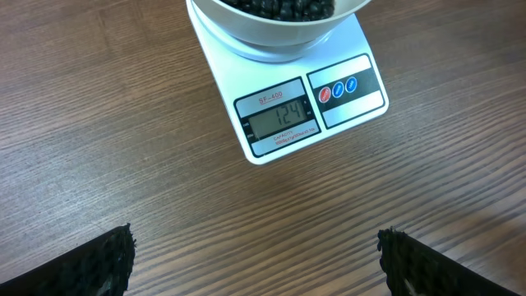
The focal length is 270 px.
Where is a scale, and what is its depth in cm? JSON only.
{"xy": [302, 90], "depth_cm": 24.6}
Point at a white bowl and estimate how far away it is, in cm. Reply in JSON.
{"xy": [260, 31], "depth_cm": 17.6}
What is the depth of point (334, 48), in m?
0.252
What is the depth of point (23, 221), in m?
0.221
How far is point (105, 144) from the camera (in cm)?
23.7
